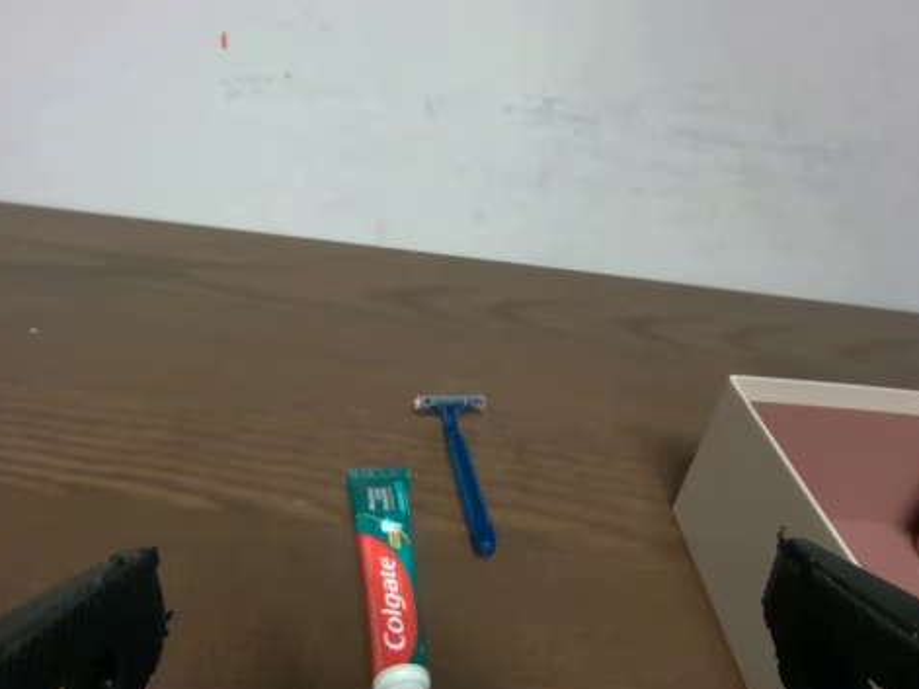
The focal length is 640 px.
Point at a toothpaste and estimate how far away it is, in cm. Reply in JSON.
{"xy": [377, 486], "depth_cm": 32.5}
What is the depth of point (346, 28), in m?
0.515
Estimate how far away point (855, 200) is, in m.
0.582
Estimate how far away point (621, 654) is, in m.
0.274
